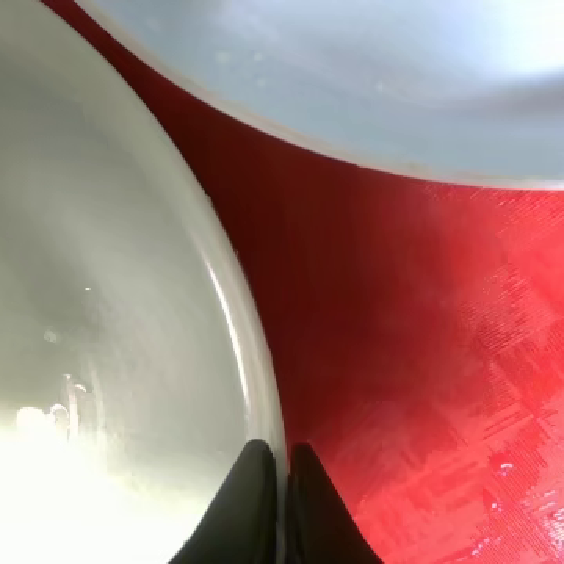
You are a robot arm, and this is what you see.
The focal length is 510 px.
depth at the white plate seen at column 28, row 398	11.9 cm
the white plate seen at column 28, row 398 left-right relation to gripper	left
